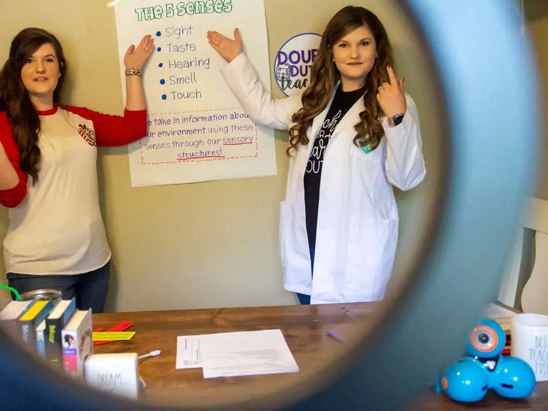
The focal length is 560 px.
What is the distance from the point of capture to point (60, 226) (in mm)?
1531

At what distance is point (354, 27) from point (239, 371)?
0.89 m

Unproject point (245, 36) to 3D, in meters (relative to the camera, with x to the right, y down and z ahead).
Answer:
(-0.09, -0.55, 1.78)

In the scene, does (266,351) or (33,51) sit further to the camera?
(33,51)

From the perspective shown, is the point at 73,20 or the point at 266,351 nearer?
the point at 266,351

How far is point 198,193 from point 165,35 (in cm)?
53

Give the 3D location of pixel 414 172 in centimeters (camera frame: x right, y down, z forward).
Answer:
(27, -6, 111)

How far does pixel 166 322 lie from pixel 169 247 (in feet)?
2.41

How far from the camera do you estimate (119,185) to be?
1826 mm

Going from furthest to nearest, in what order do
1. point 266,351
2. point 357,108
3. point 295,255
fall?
point 295,255 > point 357,108 > point 266,351

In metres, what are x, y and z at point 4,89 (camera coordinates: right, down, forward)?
(-0.78, -0.34, 1.51)

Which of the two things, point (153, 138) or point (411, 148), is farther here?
point (153, 138)

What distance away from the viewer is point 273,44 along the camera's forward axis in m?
1.80

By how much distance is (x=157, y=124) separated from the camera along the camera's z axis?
5.92ft

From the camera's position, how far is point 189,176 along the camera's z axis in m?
1.85

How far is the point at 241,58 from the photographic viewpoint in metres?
1.70

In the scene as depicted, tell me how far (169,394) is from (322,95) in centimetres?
104

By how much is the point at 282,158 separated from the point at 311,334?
35.2 inches

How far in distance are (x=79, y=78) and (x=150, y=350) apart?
107 cm

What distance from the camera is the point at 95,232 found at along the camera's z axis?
1648 mm

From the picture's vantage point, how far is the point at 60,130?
5.13ft

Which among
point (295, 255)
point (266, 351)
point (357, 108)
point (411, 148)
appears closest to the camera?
point (411, 148)

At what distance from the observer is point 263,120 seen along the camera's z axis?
176 cm
